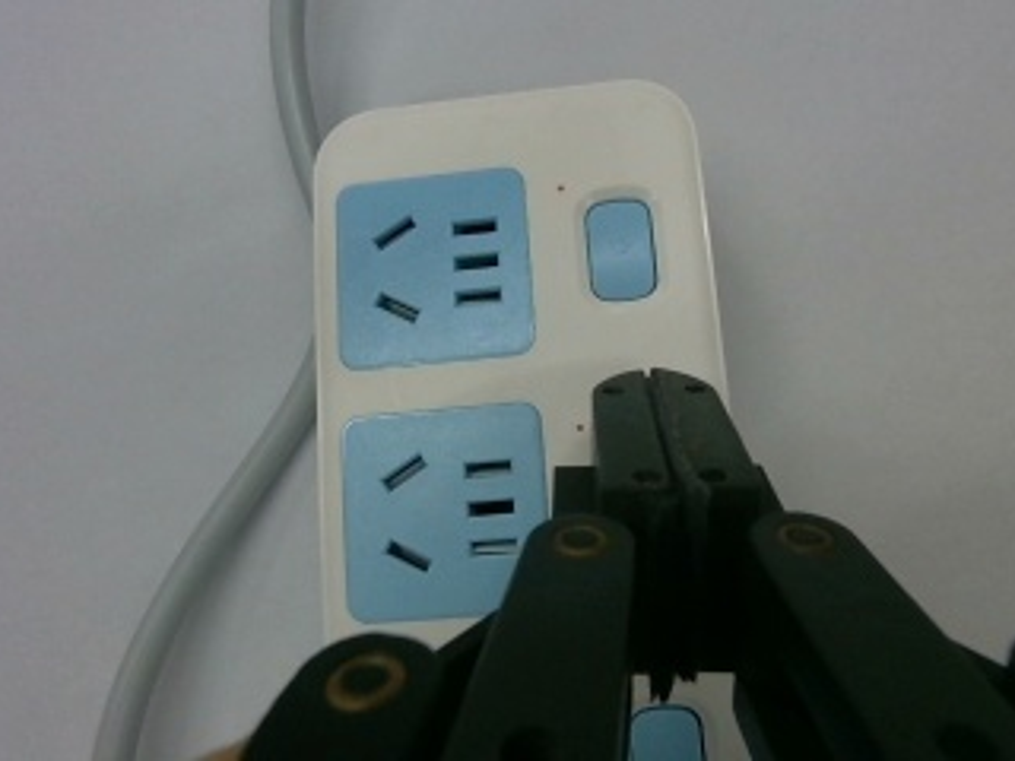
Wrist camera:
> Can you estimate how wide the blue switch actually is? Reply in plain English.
The width of the blue switch is 11 mm.
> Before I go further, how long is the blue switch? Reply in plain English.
At full length, the blue switch measures close to 18 mm.
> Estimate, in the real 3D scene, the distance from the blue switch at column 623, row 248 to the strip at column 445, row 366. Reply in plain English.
The vector from the blue switch to the strip has a length of 37 mm.
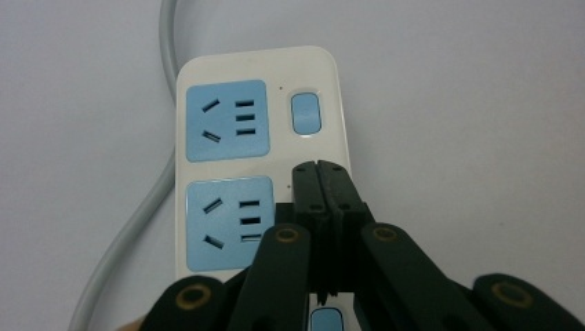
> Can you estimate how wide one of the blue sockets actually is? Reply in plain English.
The width of one of the blue sockets is 33 mm.
